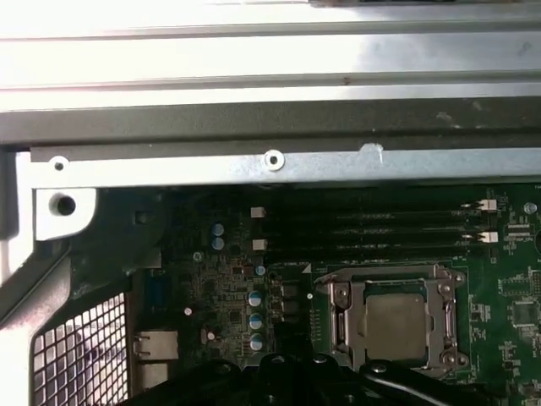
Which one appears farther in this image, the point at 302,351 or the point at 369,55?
the point at 369,55

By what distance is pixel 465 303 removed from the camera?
0.743ft

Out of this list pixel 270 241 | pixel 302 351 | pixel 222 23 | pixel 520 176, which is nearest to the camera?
pixel 520 176

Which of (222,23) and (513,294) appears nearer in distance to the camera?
(513,294)

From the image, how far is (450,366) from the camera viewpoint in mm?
220

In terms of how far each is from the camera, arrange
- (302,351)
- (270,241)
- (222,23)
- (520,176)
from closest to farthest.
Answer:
(520,176) < (302,351) < (270,241) < (222,23)

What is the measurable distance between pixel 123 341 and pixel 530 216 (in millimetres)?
273

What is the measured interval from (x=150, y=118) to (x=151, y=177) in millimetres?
13

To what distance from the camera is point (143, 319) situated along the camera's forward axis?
0.205 meters

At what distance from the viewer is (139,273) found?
0.202m

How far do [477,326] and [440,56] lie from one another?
7.85 inches

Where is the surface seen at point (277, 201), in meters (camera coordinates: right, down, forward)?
(0.006, -0.003, 0.226)

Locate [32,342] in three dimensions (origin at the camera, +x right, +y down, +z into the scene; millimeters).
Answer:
(-67, 39, 95)

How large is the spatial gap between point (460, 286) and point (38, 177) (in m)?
0.245

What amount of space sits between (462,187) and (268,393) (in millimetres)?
200

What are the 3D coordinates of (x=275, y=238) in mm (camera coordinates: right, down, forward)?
(4, 21, 224)

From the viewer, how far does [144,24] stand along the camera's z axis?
25.2cm

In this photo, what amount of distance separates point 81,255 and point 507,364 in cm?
26.9

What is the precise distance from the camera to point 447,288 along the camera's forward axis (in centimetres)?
22.1

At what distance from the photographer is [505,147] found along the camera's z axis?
7.8 centimetres

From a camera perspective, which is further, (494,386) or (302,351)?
(494,386)

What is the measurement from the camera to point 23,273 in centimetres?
8.3

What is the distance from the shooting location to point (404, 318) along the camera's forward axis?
21.9 cm
